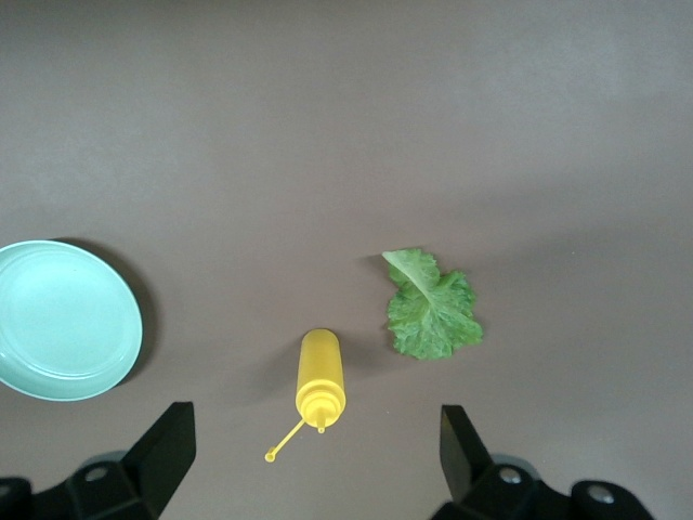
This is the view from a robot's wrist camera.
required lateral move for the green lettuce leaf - right
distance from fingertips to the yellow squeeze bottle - 233 mm
